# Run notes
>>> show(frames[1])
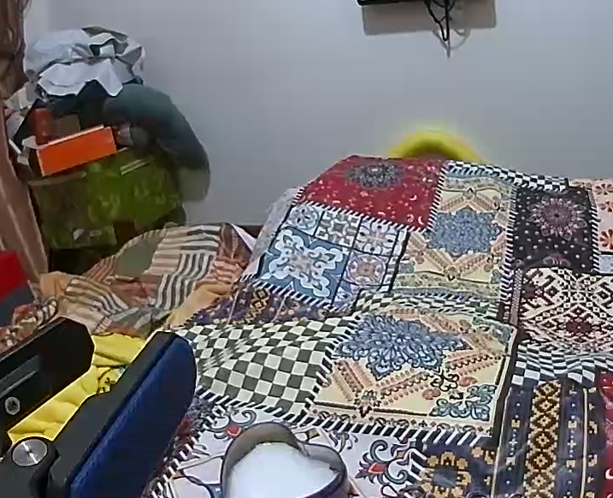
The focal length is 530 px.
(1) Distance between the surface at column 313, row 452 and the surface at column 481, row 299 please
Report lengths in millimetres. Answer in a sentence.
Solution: Going straight from the surface at column 313, row 452 to the surface at column 481, row 299 covers 410 mm.
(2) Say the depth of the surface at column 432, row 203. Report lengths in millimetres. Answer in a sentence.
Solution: From the viewpoint of this photo, the surface at column 432, row 203 is 914 mm away.
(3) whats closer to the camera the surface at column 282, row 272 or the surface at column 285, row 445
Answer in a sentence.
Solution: From the camera's viewpoint, the closer of the surface at column 282, row 272 and the surface at column 285, row 445 is the surface at column 285, row 445.
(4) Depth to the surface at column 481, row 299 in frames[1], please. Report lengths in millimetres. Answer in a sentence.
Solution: Along the camera's viewing axis, the surface at column 481, row 299 in frames[1] is 725 mm out.
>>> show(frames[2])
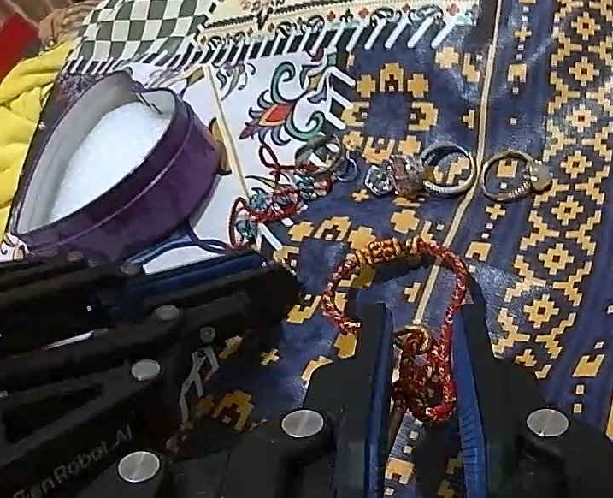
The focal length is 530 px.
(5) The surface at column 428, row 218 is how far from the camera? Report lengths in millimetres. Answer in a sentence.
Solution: From the viewpoint of this photo, the surface at column 428, row 218 is 174 mm away.
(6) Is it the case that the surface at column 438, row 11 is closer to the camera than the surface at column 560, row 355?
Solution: No
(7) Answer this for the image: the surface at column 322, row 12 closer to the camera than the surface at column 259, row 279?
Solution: No
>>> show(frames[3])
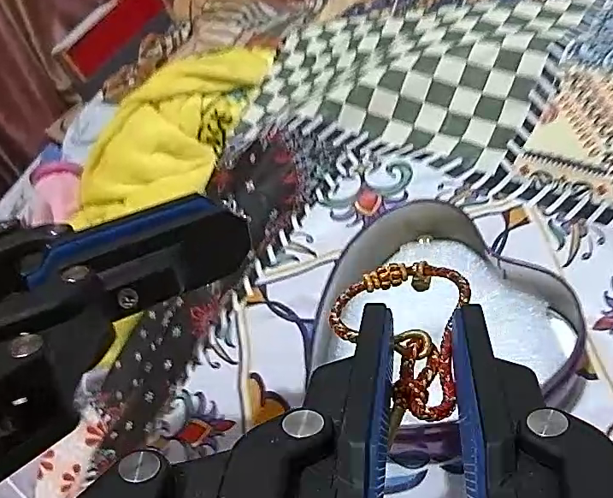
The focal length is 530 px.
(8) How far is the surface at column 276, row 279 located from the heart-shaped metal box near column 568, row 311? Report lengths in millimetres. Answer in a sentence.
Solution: Taking depth into account, the surface at column 276, row 279 and the heart-shaped metal box near column 568, row 311 are 140 mm apart.
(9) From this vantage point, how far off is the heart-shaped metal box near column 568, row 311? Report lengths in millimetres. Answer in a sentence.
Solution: The camera sees the heart-shaped metal box near column 568, row 311 at a depth of 163 mm.
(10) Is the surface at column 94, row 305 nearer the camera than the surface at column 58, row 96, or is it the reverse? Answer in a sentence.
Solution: Between the surface at column 94, row 305 and the surface at column 58, row 96, the one closer to the camera is the surface at column 94, row 305.
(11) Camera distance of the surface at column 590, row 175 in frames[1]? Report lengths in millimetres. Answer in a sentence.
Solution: From where the picture was taken, the surface at column 590, row 175 in frames[1] is about 1458 mm away.
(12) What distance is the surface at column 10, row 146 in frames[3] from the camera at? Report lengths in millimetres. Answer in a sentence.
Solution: Along the camera's viewing axis, the surface at column 10, row 146 in frames[3] is 1537 mm out.
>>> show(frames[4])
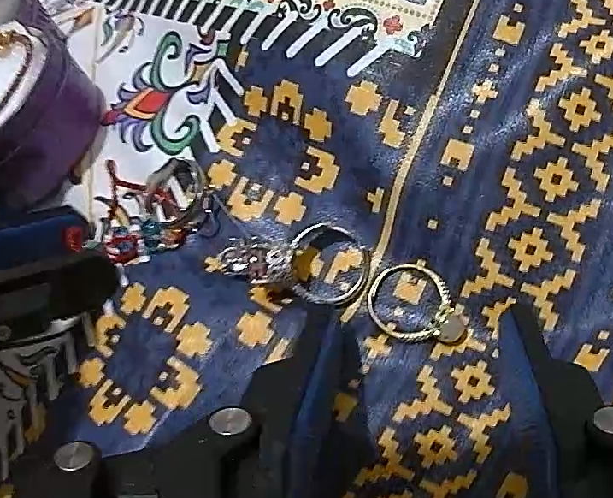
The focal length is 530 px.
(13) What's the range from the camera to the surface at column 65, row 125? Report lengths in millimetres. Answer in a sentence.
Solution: Seen from the camera, the surface at column 65, row 125 lies at a depth of 164 mm.
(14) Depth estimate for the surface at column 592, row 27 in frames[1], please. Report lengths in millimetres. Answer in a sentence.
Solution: From the look of it, the surface at column 592, row 27 in frames[1] is 1263 mm from the camera.
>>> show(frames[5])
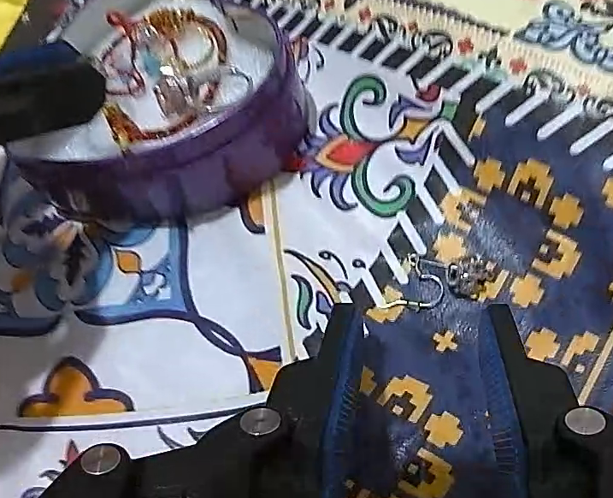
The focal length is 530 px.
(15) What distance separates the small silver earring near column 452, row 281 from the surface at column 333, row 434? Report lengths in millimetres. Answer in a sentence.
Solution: The direct distance between the small silver earring near column 452, row 281 and the surface at column 333, row 434 works out to 73 mm.
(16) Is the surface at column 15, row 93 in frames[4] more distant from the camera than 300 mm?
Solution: No
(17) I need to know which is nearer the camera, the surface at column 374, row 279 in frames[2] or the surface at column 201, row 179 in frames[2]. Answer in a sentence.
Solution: Of the surface at column 374, row 279 in frames[2] and the surface at column 201, row 179 in frames[2], the shallower in depth is the surface at column 374, row 279 in frames[2].
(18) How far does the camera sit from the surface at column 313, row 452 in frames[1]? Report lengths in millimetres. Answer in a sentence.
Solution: Looking through the camera, the surface at column 313, row 452 in frames[1] is about 412 mm away.
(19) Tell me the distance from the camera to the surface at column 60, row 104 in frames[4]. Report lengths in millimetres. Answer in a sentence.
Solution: From the look of it, the surface at column 60, row 104 in frames[4] is 160 mm from the camera.
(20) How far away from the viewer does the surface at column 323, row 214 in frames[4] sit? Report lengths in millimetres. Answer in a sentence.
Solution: The depth at the surface at column 323, row 214 in frames[4] is 141 mm.
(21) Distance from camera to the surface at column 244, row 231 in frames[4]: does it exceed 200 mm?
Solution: No
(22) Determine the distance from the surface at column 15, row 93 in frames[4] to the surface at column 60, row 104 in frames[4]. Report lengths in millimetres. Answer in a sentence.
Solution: The straight-line distance between the surface at column 15, row 93 in frames[4] and the surface at column 60, row 104 in frames[4] is 19 mm.
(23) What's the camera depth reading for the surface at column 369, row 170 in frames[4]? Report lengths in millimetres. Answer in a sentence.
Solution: From the lens, the surface at column 369, row 170 in frames[4] is about 133 mm away.
